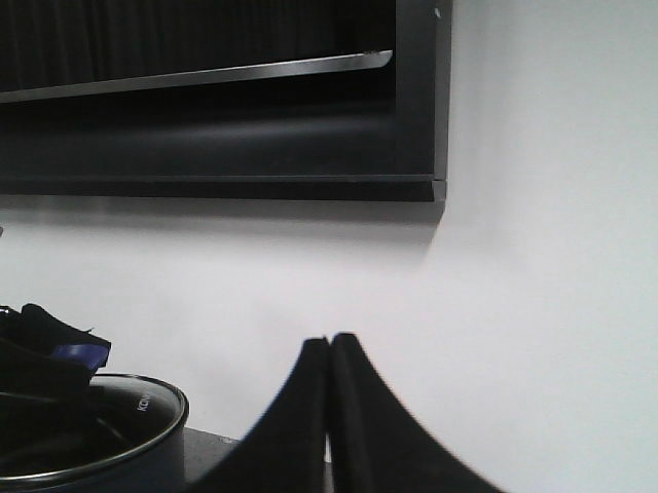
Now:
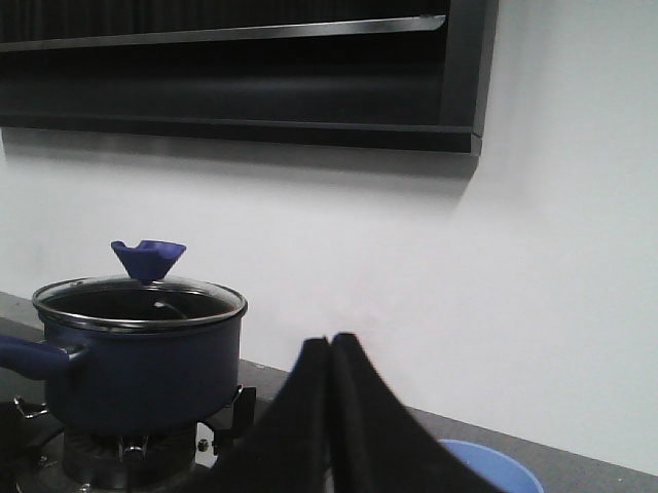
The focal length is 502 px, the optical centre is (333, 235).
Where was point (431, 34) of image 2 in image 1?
[378, 72]
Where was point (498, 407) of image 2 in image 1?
[492, 475]
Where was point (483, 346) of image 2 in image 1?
[470, 408]
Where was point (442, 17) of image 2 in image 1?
[388, 53]
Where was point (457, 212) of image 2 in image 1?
[426, 261]
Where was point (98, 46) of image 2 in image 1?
[21, 103]
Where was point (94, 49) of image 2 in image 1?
[18, 106]
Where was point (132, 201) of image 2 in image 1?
[75, 267]
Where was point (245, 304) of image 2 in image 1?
[186, 406]
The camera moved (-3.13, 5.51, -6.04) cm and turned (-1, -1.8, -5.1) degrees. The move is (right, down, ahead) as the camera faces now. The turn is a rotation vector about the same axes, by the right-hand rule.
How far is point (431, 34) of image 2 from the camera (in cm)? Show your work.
Match in image 1: (378, 72)
Lens distortion: small
With the camera's turn undone = (378, 72) rotated by (1, 1.8, 5.1) degrees = (409, 67)
Shift in y = 67 - 34 = 33 px
Pixels from centre = 67 - 235 = -168 px
Depth = (focal length * move down - pixels from centre * move ahead) / shift = (502 * 5.51 - (-168) * (-6.04)) / 33 = (2766.02 - 1014.72) / 33 = 1751.3 / 33 = 53.1 cm
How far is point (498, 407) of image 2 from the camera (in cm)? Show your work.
Match in image 1: (492, 475)
Lens distortion: small
With the camera's turn undone = (492, 475) rotated by (1, 1.8, 5.1) degrees = (486, 480)
Shift in y = 480 - 407 = 73 px
Pixels from centre = 480 - 235 = 245 px
Depth = (focal length * move down - pixels from centre * move ahead) / shift = (502 * 5.51 - 245 * (-6.04)) / 73 = (2766.02 - (-1479.8)) / 73 = 4245.82 / 73 = 58.2 cm
